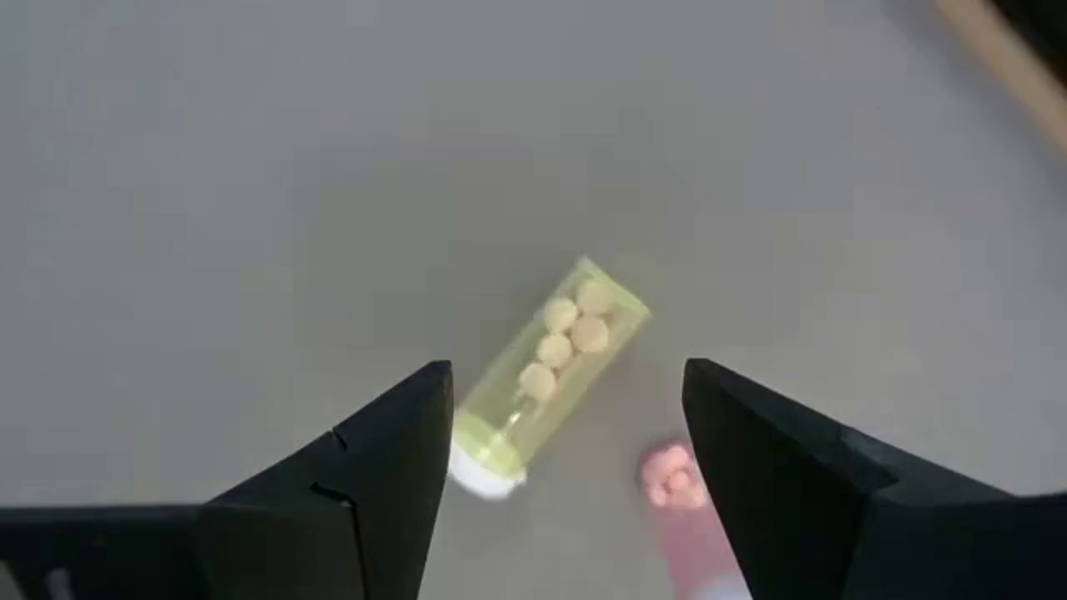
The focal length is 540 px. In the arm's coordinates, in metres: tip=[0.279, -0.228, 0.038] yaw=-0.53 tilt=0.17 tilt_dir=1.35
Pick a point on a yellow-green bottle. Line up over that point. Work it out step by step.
Yellow-green bottle: pixel (537, 379)
Going straight down, the gripper lands at: (578, 344)
Gap right in the image ≈ -0.010 m
Gap up in the image ≈ -0.011 m
Image right, in the arm's axes = (cos(yaw), sin(yaw)) = (cos(-0.53), sin(-0.53)) = (0.863, -0.506)
Image up, in the arm's axes = (-sin(yaw), cos(yaw)) = (0.506, 0.863)
Move = gap right · image right + gap up · image up = -0.010 · (0.863, -0.506) + (-0.011) · (0.506, 0.863) = (-0.014, -0.004) m
Target = tip + move = (0.279, -0.228) + (-0.014, -0.004) = (0.265, -0.232) m
Distance to move = √((-0.014)² + (-0.004)²) = 0.015 m
Lined up before moving (within 0.02 m)? 0.015 < 0.02, so yes
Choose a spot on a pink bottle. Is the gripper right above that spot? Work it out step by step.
Pink bottle: pixel (684, 500)
Going straight down, the gripper lands at: (578, 344)
Gap right in the image ≈ 0.033 m
Gap up in the image ≈ -0.050 m
Image right, in the arm's axes = (cos(yaw), sin(yaw)) = (cos(-0.53), sin(-0.53)) = (0.863, -0.506)
Image up, in the arm's axes = (-sin(yaw), cos(yaw)) = (0.506, 0.863)
Move = gap right · image right + gap up · image up = 0.033 · (0.863, -0.506) + (-0.050) · (0.506, 0.863) = (0.003, -0.060) m
Target = tip + move = (0.279, -0.228) + (0.003, -0.060) = (0.282, -0.288) m
Distance to move = √(0.003² + (-0.060)²) = 0.060 m
Lined up (within 0.02 m)? 0.060 ≥ 0.02, so no
